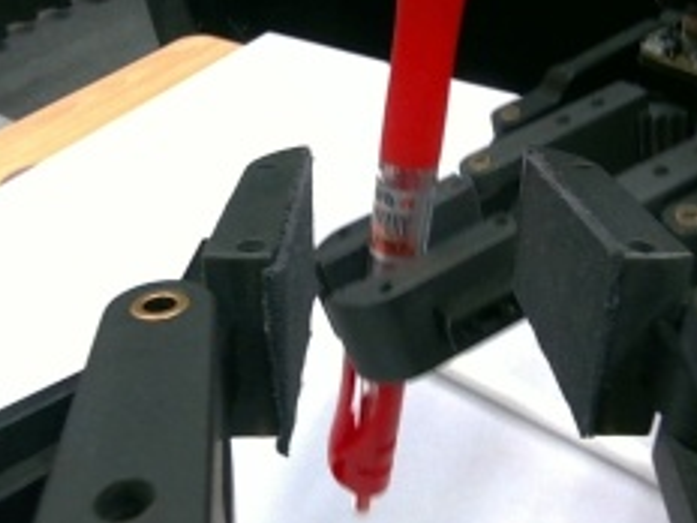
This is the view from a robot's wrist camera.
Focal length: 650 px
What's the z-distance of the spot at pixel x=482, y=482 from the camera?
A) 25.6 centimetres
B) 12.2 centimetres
A)
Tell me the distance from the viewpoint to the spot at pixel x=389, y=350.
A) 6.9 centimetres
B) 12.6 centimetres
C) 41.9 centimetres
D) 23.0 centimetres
B)
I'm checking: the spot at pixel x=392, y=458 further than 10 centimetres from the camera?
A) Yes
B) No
A)
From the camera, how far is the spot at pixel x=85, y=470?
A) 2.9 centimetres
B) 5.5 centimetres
B)
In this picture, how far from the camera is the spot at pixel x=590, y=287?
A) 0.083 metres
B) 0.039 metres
A)
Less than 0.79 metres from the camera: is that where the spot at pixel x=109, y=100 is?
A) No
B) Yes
B)
